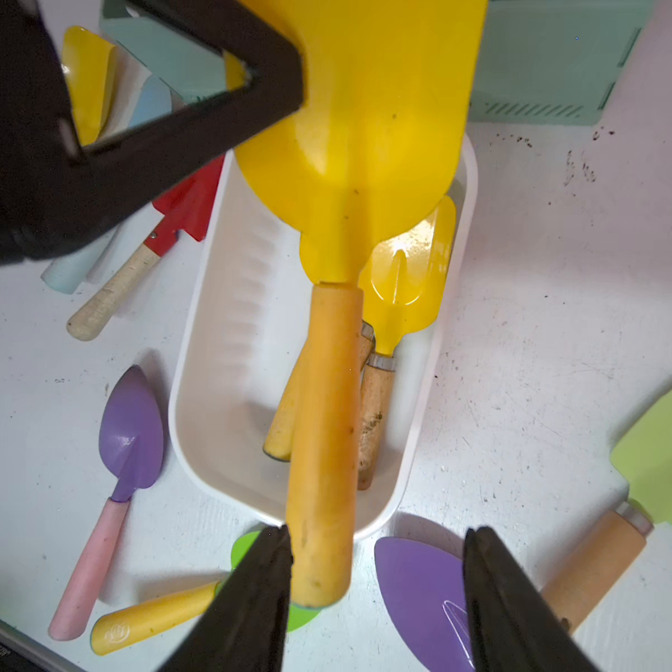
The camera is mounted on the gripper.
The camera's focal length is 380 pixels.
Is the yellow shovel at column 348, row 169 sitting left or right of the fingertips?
left
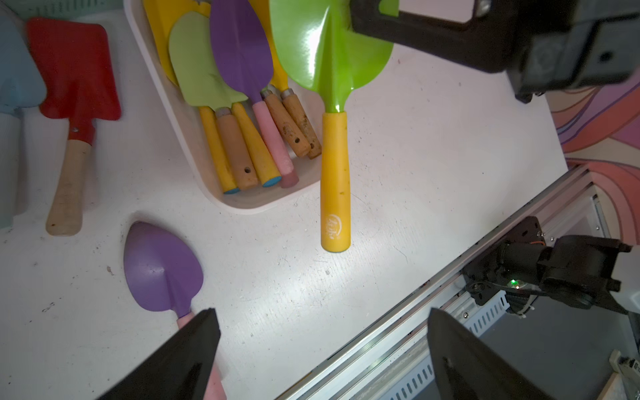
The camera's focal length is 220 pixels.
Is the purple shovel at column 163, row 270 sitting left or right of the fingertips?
left
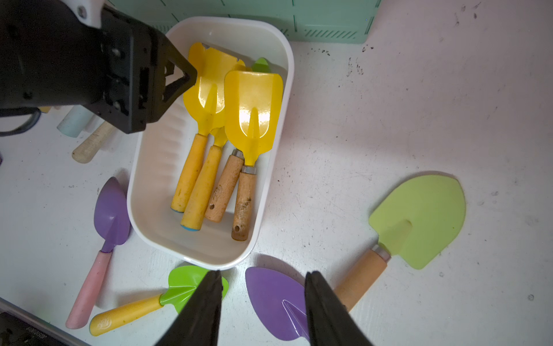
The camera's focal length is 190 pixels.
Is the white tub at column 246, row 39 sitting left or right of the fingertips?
left
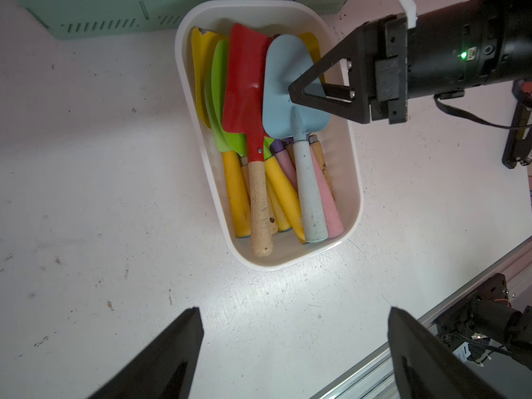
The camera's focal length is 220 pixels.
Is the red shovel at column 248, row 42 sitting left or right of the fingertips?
left
